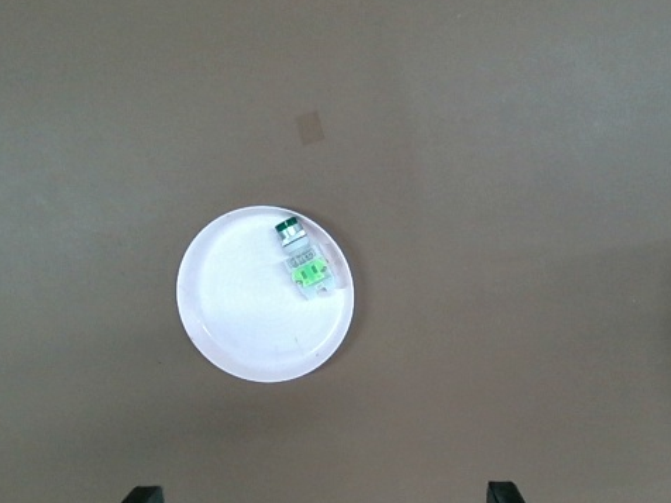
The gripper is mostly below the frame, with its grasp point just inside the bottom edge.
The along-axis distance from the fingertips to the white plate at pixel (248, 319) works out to 42.0 cm.
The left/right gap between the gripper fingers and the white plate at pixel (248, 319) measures 11.3 cm left.
